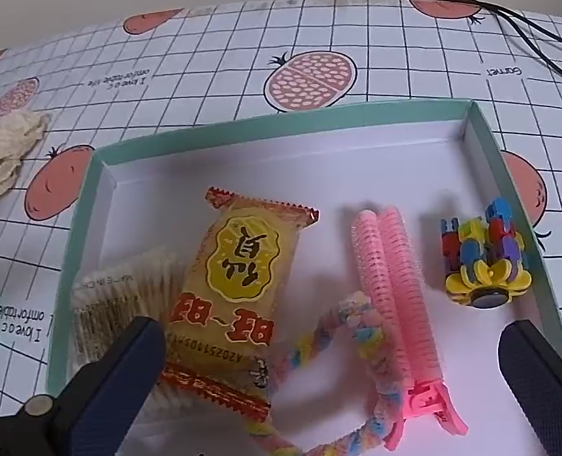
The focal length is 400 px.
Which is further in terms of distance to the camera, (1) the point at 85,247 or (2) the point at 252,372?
(1) the point at 85,247

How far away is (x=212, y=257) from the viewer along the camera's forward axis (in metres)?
0.167

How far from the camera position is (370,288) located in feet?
0.539

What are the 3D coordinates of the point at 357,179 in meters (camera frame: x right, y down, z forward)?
(0.042, -0.026, 0.217)

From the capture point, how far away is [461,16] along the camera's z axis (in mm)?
286

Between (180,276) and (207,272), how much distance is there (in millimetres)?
24

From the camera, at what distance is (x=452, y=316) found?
0.171 metres

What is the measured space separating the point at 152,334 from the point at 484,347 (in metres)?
0.141

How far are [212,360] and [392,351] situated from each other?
0.218 feet

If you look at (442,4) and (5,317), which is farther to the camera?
(442,4)

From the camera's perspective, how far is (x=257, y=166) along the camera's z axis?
23.3cm

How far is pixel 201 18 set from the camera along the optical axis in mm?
341

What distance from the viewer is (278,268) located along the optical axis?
168 millimetres

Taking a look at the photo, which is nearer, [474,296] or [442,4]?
[474,296]

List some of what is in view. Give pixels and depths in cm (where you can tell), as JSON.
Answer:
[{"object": "pink hair clip", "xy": [400, 304], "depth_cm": 15.6}, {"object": "green-rimmed tray", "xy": [87, 200], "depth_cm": 21.5}, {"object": "pastel braided tie", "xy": [342, 396]}, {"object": "colourful block toy", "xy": [485, 259], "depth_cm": 15.0}, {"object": "yellow snack pack", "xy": [234, 285], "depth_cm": 15.9}]

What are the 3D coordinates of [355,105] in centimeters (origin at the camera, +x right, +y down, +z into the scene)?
(4.0, -6.7, 21.0)

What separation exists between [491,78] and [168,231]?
241 millimetres

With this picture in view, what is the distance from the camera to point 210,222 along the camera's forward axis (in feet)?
0.720
